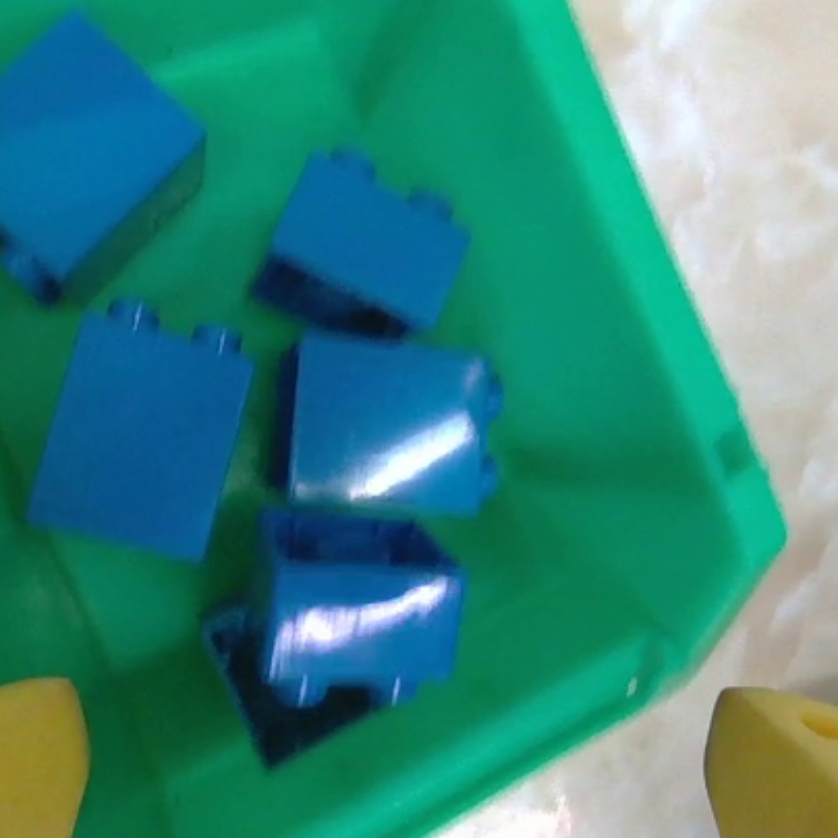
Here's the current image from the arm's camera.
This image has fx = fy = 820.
Operator: Suppose the blue brick at pixel [366, 256] is moved to where the blue lego at pixel [65, 162] now sits. Which way does it go in the image, right or left?
Robot: left
Operator: Suppose the blue lego at pixel [65, 162] slid a tiny bit right within the picture. Would its on-screen distance from the blue brick at pixel [366, 256] grow?
Robot: no
